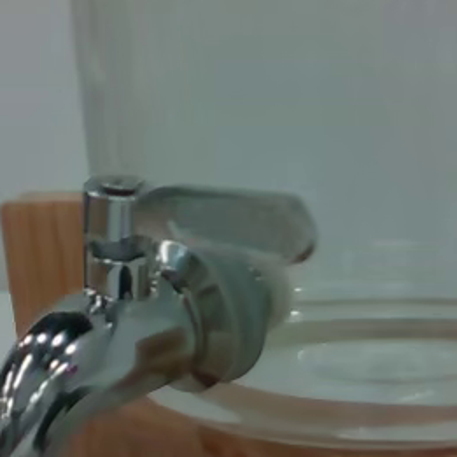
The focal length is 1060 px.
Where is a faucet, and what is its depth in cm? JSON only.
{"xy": [123, 331], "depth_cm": 20.6}
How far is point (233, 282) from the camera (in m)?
0.216
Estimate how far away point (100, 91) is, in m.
0.233
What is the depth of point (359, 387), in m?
0.228
